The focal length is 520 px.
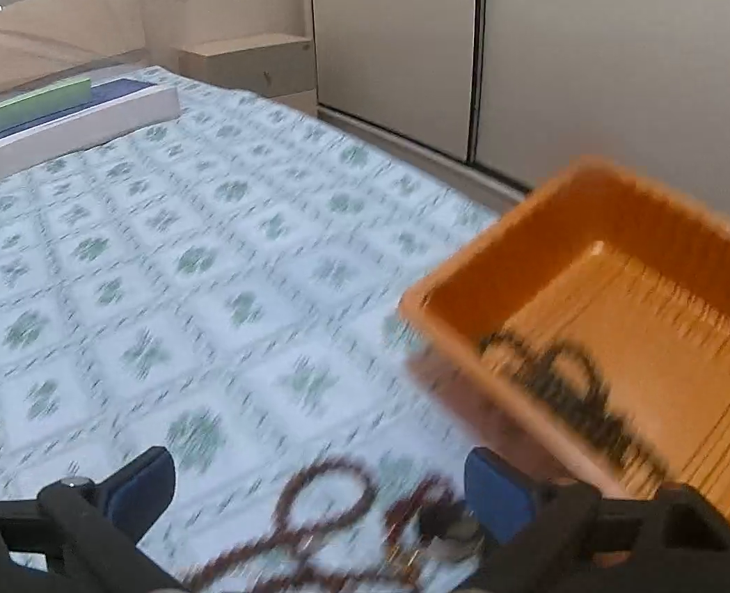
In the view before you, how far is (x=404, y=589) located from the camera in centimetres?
23.0

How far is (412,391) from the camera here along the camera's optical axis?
1.116 ft

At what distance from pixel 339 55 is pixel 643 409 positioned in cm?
191.6

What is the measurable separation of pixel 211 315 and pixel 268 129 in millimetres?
435

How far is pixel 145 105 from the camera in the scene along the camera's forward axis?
785mm

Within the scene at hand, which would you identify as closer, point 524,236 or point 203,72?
point 524,236

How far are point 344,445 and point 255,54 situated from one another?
1640mm

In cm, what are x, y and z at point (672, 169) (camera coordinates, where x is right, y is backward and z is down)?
(74.5, -106.8, -31.3)

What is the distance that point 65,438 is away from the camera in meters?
0.30

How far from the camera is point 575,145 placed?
1.27m

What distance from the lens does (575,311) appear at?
36.4 cm

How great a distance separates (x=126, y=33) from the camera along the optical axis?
1.50 meters

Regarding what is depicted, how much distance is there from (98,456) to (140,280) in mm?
198

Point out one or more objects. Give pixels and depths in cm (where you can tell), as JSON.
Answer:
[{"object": "dark bead string", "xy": [566, 389]}, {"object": "tray", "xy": [684, 250], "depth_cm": 32.8}, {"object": "bed", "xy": [141, 250], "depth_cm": 48.5}, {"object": "brown bead necklace", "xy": [322, 514]}]

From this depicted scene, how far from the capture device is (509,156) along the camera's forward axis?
1.48m

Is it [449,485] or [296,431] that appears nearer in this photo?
[449,485]

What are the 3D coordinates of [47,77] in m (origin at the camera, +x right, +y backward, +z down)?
(-1.037, -1.387, -0.756)

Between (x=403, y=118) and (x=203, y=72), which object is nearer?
(x=203, y=72)
